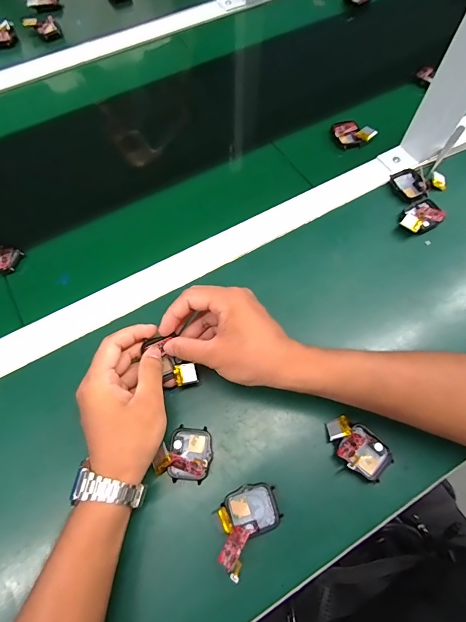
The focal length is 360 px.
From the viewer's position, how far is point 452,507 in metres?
0.530

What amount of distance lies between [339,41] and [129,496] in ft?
2.584

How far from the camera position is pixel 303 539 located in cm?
31.6

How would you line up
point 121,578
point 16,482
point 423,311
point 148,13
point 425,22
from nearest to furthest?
point 121,578
point 16,482
point 423,311
point 425,22
point 148,13

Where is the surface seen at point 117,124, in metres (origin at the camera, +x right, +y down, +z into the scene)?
(-0.263, -0.423, 0.828)

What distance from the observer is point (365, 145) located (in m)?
0.494

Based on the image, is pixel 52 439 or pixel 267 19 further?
pixel 267 19

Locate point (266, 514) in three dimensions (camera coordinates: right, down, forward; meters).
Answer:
(0.029, 0.178, 0.319)

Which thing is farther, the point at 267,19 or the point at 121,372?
the point at 267,19

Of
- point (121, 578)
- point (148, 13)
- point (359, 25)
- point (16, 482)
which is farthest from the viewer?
point (148, 13)

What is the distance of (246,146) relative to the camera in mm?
887

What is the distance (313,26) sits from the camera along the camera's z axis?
68.1 cm

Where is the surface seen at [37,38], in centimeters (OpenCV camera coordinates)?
(-31.9, -44.3, 59.3)

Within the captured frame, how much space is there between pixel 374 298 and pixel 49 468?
0.376 metres

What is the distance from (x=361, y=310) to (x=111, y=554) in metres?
0.323

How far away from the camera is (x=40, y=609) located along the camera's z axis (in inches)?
9.52

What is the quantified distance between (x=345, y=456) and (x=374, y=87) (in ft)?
2.018

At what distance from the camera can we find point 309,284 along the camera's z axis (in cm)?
40.9

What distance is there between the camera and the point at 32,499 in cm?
33.4

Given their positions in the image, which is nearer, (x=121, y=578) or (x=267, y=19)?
(x=121, y=578)

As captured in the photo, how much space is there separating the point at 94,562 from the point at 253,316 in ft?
0.695

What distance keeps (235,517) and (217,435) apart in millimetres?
70

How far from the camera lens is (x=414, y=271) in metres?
0.417
